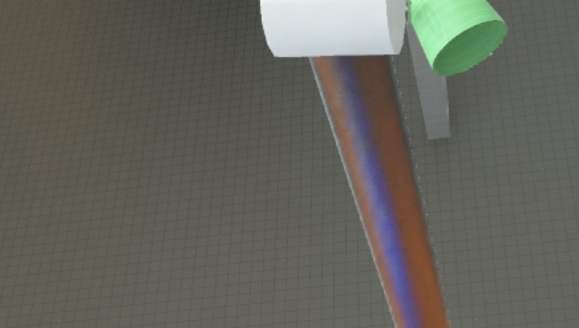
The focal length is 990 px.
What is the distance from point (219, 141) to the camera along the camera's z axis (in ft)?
8.099

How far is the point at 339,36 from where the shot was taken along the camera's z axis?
0.528 m

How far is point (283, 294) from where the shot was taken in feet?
7.129

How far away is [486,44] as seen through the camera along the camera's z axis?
1.024 meters

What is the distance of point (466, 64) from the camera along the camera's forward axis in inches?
40.54

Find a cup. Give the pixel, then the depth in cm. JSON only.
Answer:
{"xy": [452, 15], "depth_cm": 96.4}

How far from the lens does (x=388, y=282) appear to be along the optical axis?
2.501ft

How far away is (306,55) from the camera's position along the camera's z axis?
0.549m

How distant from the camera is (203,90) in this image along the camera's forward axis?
2.579 m
